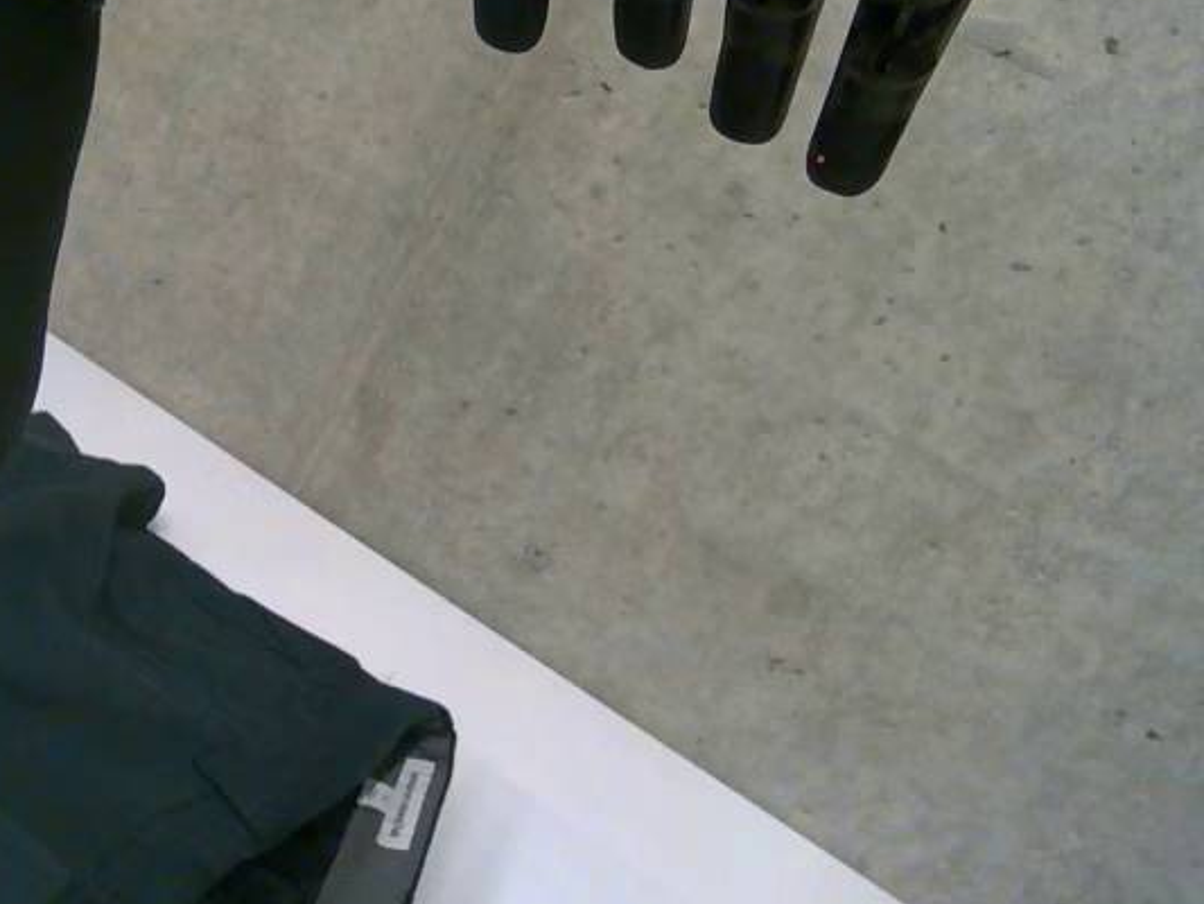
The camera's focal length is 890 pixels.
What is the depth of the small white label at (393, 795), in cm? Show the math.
Physical span ~ 4.2 cm
Opposite edges: (379, 843), (403, 765)
Span in pixels = sqrt((403 - 379)**2 + (843 - 765)**2) = 82 px
Distance = focal length * physical span / span in pixels = 890 * 4.2 / 82 = 45.6 cm
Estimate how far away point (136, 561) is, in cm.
51.9
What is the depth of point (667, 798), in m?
0.649
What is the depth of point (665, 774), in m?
0.674
